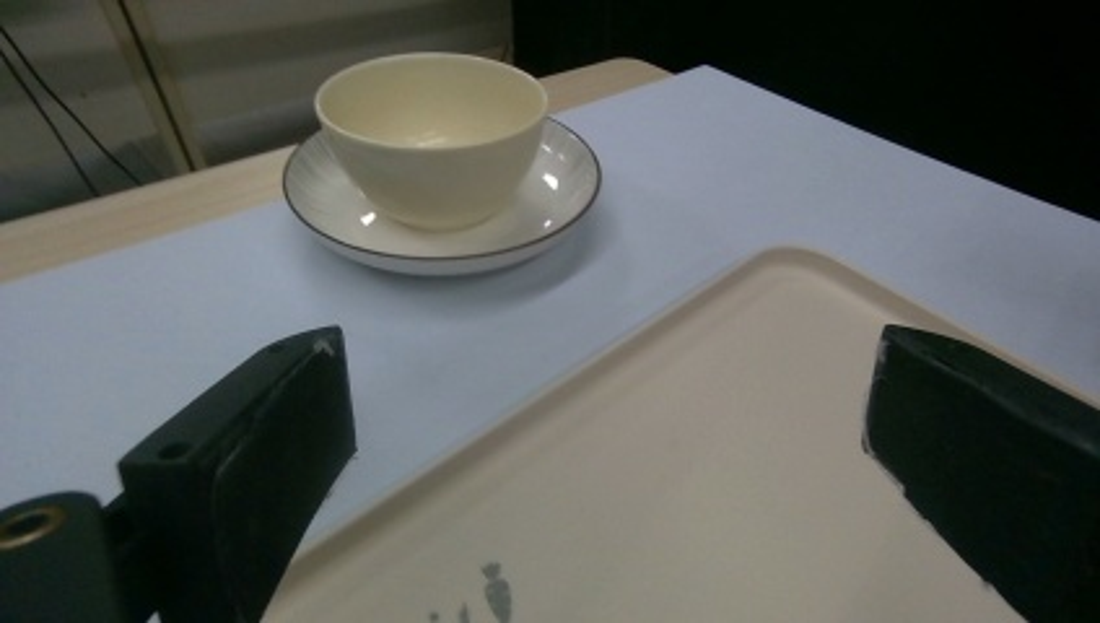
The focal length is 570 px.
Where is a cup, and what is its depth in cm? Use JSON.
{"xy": [429, 115], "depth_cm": 35.4}
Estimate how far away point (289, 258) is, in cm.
30.8
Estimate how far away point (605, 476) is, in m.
0.221
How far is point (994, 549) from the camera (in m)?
0.069
